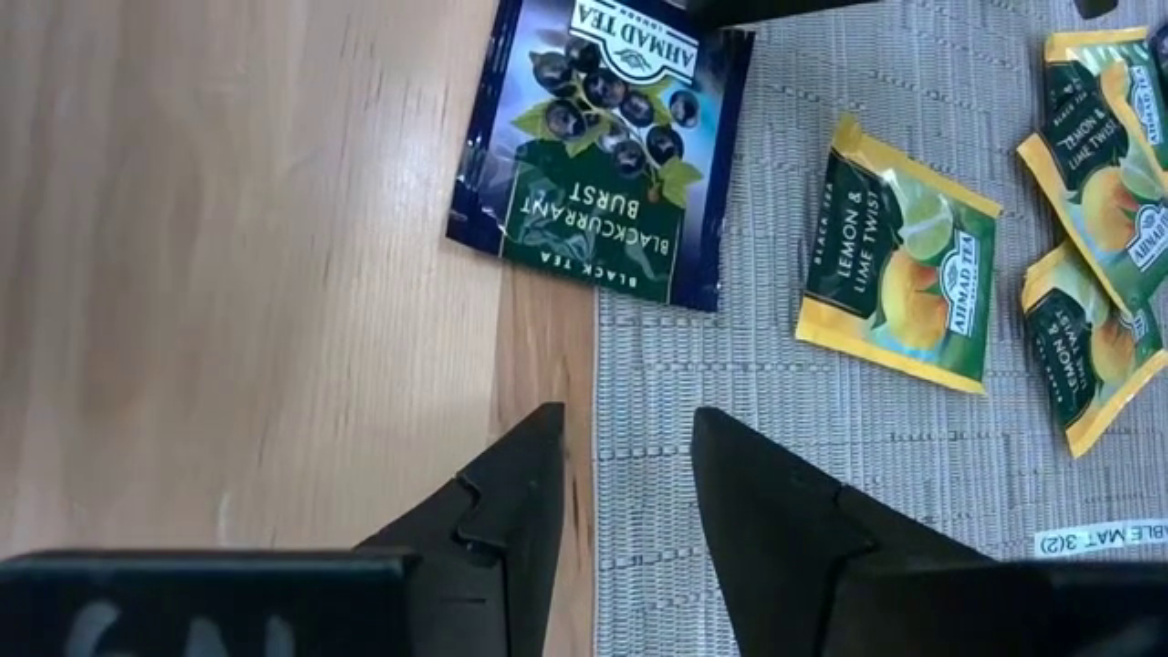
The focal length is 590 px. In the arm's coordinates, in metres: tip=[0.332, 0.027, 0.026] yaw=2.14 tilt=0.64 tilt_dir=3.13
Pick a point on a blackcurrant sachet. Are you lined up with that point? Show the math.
Blackcurrant sachet: pixel (603, 156)
Going straight down, the gripper lands at: (597, 437)
Offset right in the picture ~ -0.001 m
Offset up in the picture ~ 0.063 m
Picture right, in the arm's axes = (cos(yaw), sin(yaw)) = (cos(2.14), sin(2.14)) = (-0.539, 0.842)
Picture up, in the arm's axes = (-sin(yaw), cos(yaw)) = (-0.842, -0.539)
Move = offset right * picture right + offset up * picture up = -0.001 * (-0.539, 0.842) + 0.063 * (-0.842, -0.539) = (-0.053, -0.035) m
Target = tip + move = (0.332, 0.027) + (-0.053, -0.035) = (0.279, -0.008) m
Length of the move = sqrt((-0.053)**2 + (-0.035)**2) = 0.064 m
Lined up (within 0.02 m)? 0.064 >= 0.02, so no
